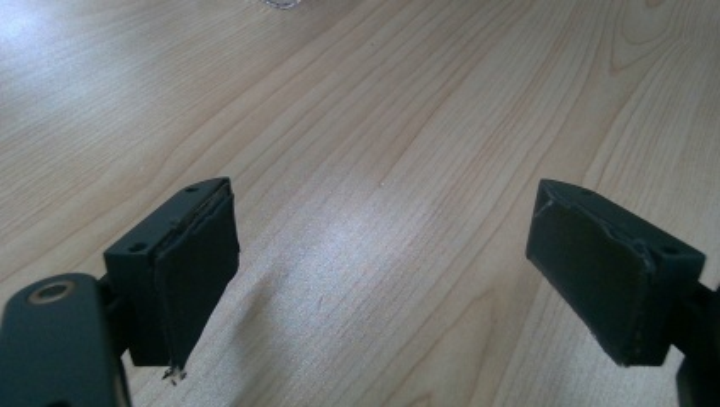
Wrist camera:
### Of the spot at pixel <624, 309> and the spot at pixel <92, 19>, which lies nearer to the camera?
the spot at pixel <624, 309>

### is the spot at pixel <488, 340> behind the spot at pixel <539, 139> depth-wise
no

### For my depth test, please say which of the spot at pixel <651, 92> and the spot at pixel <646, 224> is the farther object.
the spot at pixel <651, 92>

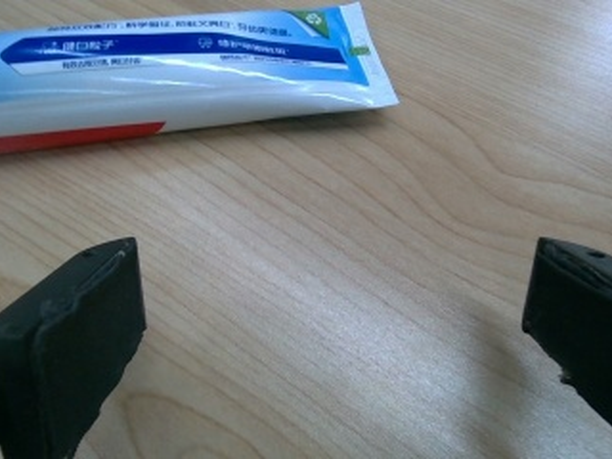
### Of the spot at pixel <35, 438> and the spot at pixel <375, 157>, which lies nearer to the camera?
the spot at pixel <35, 438>

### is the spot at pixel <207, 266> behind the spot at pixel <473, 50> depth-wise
no

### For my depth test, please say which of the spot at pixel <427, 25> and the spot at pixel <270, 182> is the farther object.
the spot at pixel <427, 25>

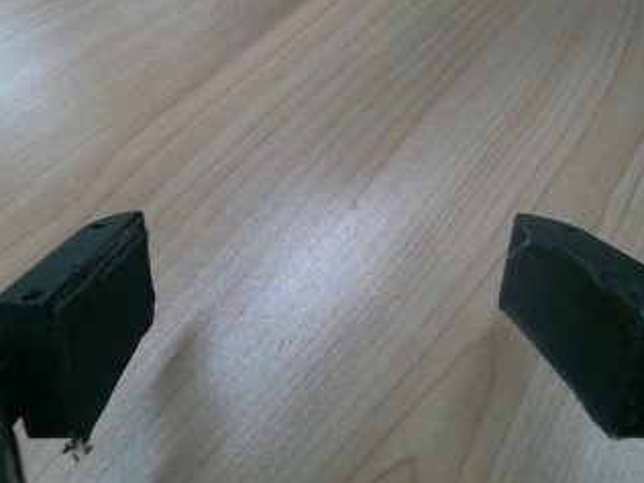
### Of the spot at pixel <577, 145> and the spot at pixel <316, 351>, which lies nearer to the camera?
the spot at pixel <316, 351>

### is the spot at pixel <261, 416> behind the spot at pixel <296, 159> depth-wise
no

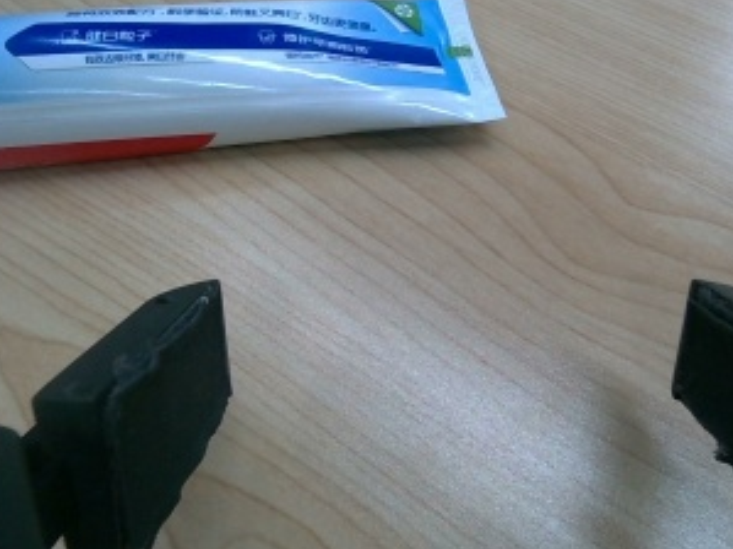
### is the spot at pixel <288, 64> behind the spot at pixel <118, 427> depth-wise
yes

